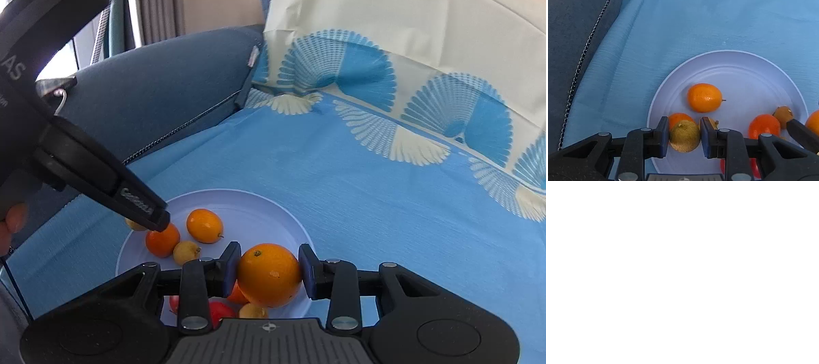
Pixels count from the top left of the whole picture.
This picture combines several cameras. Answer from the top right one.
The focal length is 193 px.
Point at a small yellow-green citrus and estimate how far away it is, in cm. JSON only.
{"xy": [685, 136], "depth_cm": 13.1}
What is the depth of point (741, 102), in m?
0.22
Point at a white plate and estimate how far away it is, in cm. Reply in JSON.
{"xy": [743, 67], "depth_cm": 23.7}
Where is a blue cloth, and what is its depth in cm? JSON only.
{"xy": [743, 10], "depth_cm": 29.2}
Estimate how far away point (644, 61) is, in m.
0.25
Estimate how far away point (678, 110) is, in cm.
21.6
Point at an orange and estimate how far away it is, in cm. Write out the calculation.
Position in the image: (704, 97)
Endpoints: (687, 98), (722, 98)
Size in the image = 722 - 687 = 35 px
Actual size ≈ 3.9 cm
Distance from the camera = focal length · actual size / size in the image = 193 · 3.9 / 35 = 21.5 cm
